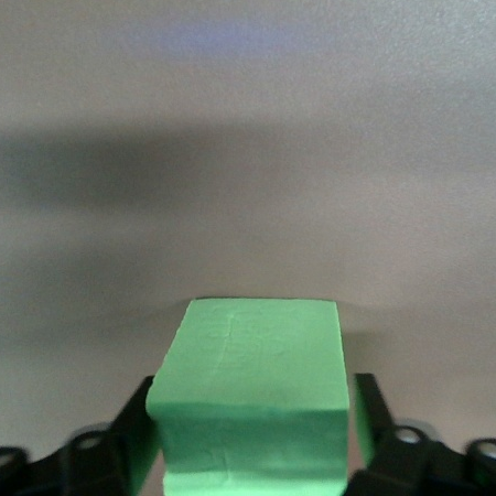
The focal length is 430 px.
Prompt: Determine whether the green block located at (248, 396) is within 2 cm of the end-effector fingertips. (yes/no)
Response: no

